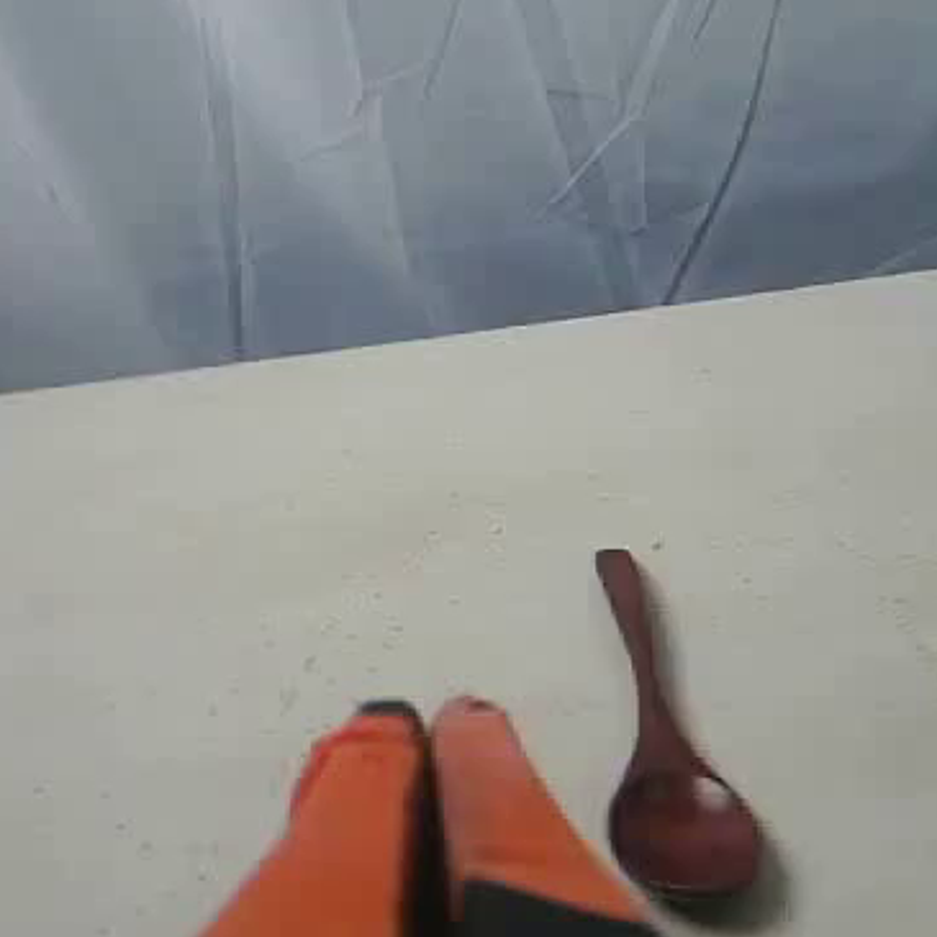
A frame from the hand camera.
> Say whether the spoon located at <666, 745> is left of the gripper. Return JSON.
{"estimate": false}
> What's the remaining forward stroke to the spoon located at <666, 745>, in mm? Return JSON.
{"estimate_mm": 228}
